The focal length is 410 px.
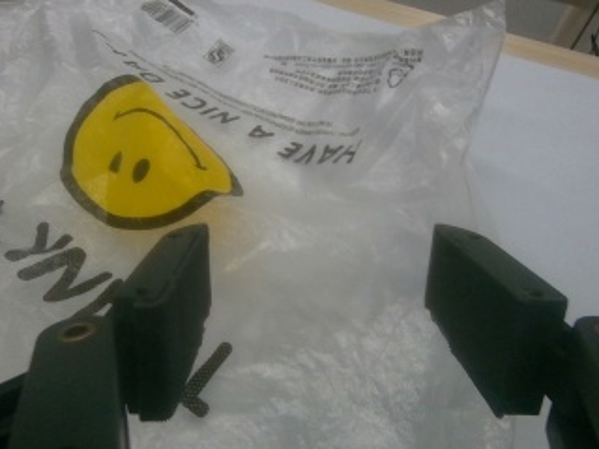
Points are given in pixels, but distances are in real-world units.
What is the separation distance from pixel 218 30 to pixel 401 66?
16.2 cm

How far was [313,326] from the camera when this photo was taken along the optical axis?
0.613 feet

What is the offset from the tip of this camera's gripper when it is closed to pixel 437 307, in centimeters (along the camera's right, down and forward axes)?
(2.8, 1.1, -1.7)

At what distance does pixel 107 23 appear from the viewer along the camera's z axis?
31.1cm

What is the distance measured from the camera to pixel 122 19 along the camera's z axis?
318 millimetres

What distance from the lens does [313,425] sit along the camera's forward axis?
160mm

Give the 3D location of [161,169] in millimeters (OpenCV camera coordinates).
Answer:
(-70, -28, 203)

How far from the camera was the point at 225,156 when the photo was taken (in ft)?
0.80

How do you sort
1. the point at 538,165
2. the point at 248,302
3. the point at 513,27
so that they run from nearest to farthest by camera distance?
the point at 248,302 < the point at 538,165 < the point at 513,27

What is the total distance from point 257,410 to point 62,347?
11.6cm

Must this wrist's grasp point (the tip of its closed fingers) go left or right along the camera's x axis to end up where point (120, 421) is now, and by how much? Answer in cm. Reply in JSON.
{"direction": "left", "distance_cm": 2.7}

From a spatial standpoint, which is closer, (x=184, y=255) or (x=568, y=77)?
(x=184, y=255)

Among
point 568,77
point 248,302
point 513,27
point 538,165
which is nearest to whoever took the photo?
point 248,302

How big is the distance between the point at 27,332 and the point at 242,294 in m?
0.10

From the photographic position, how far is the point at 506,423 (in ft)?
0.55

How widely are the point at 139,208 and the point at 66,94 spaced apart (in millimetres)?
138

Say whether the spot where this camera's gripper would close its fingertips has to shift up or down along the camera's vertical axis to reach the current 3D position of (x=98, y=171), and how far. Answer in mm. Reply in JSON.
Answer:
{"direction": "up", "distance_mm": 37}

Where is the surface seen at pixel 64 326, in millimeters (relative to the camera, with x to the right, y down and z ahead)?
(-39, 17, 66)

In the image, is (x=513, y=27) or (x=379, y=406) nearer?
(x=379, y=406)

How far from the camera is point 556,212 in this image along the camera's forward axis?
9.66 inches

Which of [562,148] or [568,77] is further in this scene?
[568,77]

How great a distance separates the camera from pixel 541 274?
0.22 meters

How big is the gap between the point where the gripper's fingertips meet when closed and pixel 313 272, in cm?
9.4

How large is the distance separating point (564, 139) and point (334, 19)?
0.22 m

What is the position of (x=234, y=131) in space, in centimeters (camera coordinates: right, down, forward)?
(-4.1, -5.8, 25.3)

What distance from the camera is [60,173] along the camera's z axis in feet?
0.73

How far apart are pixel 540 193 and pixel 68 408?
273mm
